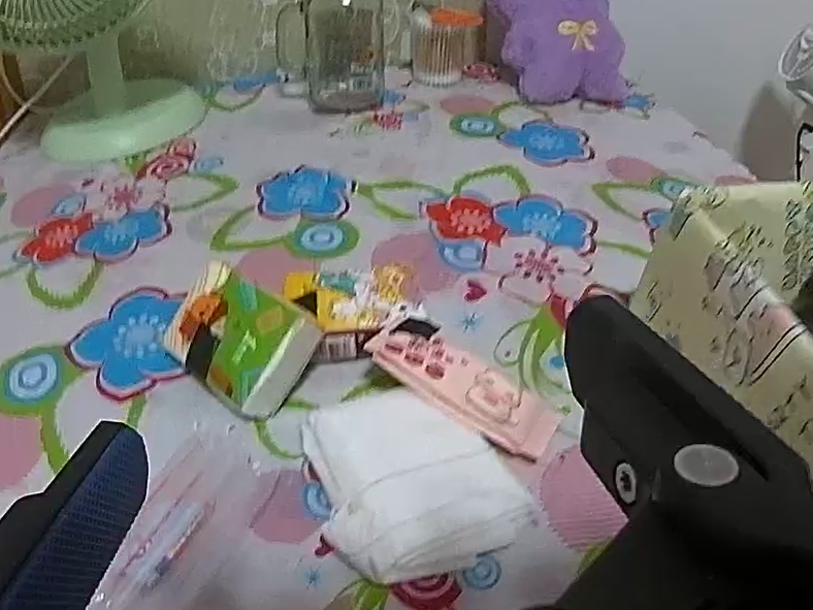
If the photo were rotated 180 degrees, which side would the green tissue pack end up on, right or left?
right

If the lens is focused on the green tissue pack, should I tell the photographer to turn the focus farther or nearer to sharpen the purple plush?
farther

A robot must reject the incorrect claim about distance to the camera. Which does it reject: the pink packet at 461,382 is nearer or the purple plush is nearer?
the purple plush is nearer

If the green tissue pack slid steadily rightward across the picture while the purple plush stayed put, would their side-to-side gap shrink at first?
yes

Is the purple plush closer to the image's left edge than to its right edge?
no

